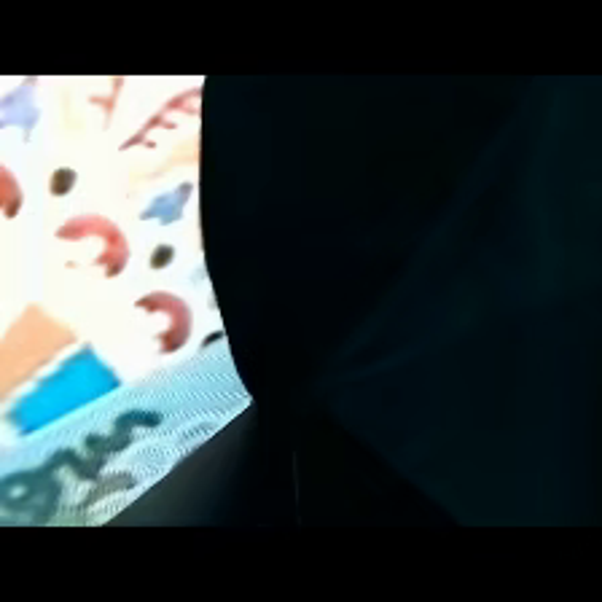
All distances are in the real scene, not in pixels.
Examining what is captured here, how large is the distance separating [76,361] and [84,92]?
74 mm

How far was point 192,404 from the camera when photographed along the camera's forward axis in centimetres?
20.3

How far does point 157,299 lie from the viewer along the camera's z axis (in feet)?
0.618

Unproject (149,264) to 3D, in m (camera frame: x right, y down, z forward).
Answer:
(-0.038, -0.013, 0.185)

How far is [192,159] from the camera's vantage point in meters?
0.183

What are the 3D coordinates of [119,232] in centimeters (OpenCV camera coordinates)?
(-4.5, -2.2, 18.0)

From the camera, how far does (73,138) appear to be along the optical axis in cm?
16.9

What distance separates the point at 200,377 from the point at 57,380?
0.042m

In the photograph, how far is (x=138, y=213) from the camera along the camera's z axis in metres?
0.180

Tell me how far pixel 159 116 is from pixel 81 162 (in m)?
0.025

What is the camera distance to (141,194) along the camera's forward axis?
179mm

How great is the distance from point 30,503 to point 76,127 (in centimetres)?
11.2

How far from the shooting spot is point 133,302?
7.32 inches

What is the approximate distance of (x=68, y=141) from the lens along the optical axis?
169mm

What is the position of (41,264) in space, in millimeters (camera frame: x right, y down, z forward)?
(-65, -13, 175)

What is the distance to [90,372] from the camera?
187 millimetres

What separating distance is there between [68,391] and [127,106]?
82mm
